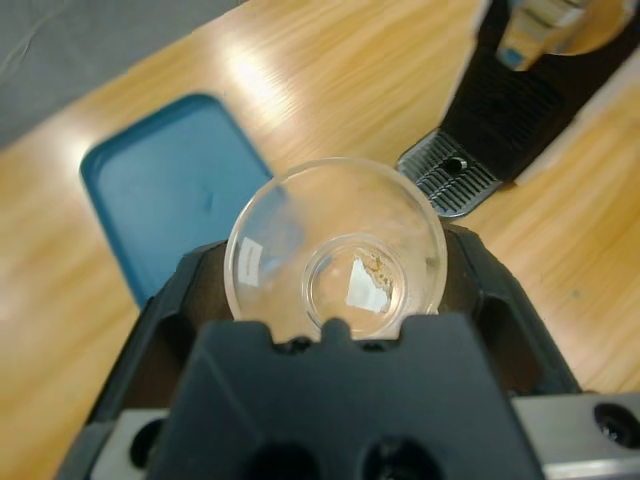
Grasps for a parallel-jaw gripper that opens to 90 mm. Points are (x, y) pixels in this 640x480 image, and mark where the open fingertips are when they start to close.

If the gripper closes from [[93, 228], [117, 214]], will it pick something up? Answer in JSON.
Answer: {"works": true}

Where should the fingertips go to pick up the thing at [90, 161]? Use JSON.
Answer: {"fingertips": [[79, 225], [125, 201]]}

